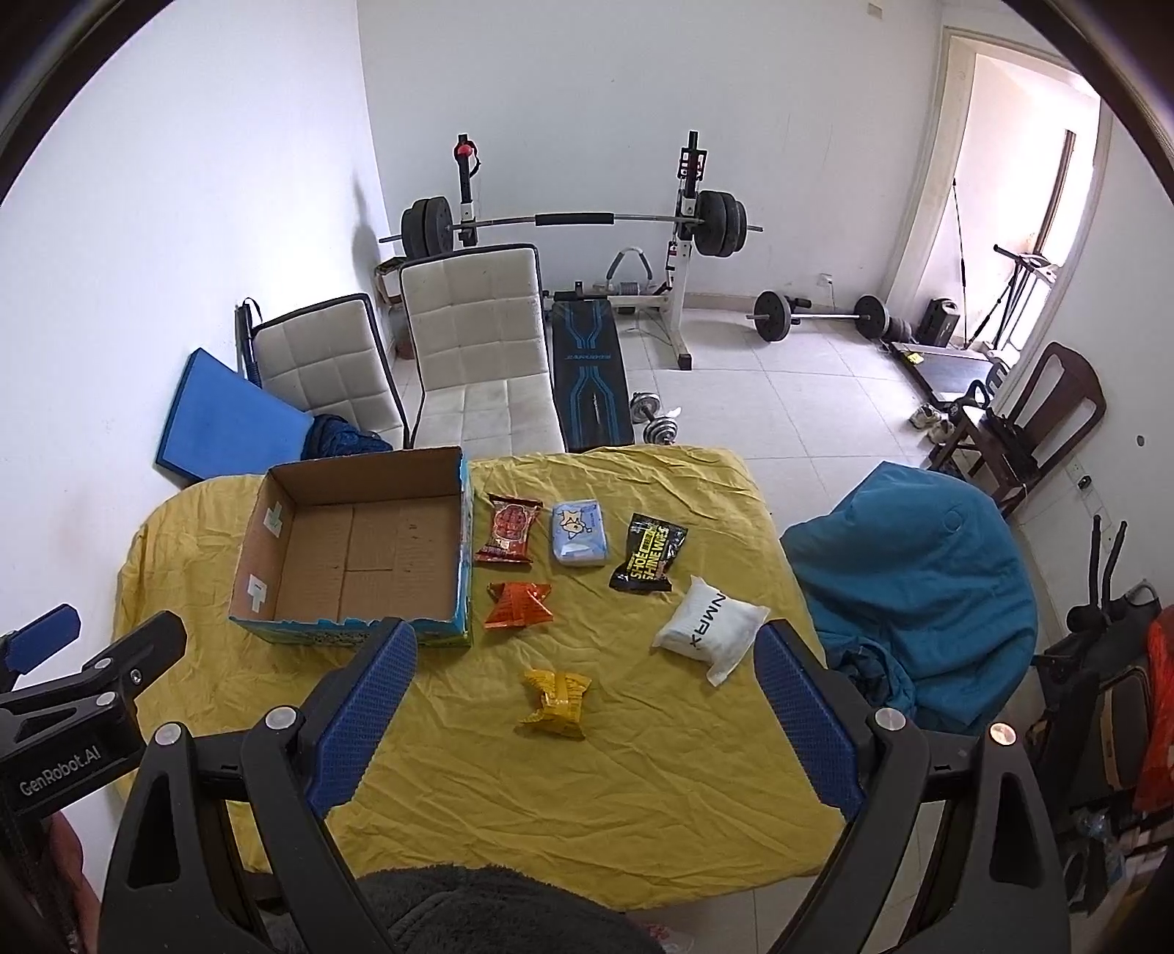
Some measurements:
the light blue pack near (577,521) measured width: 70 mm.
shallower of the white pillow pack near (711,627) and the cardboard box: The white pillow pack.
